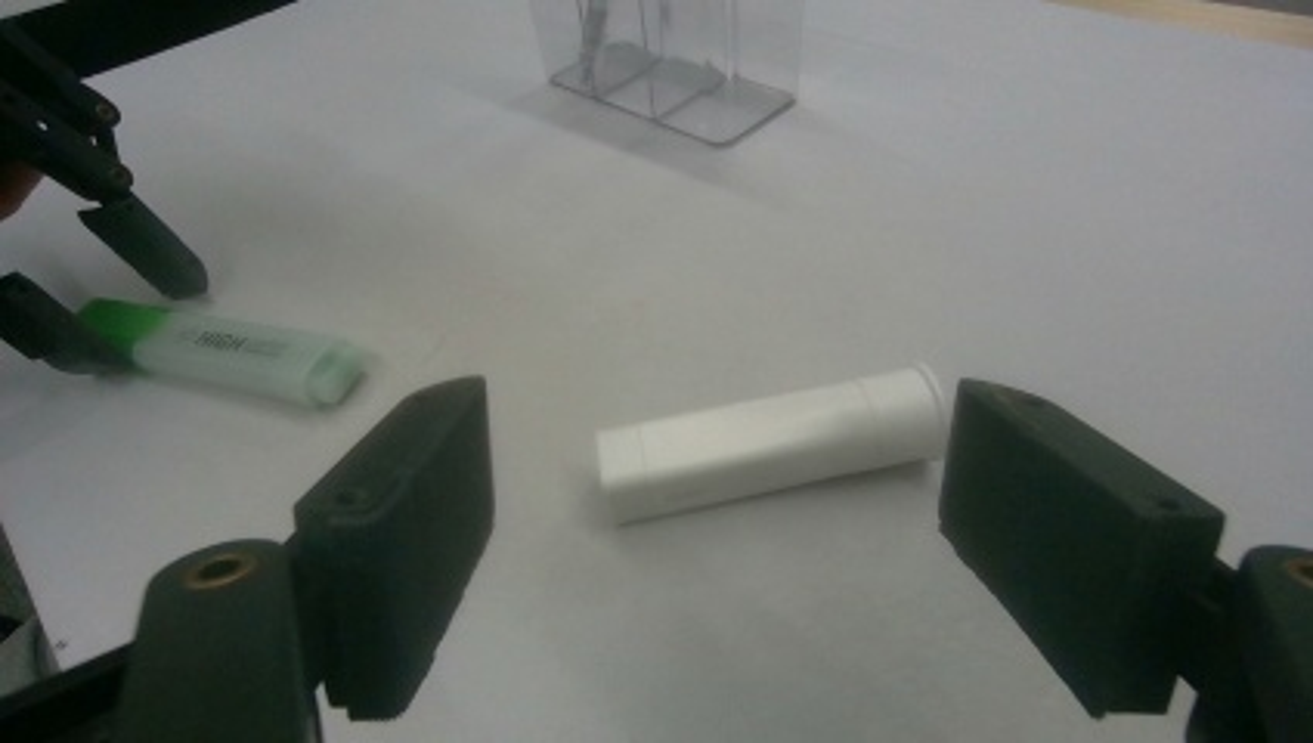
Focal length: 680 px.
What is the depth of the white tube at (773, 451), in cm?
17.4
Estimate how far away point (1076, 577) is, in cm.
7.3
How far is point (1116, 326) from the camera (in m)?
0.211
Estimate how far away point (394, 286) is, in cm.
25.9
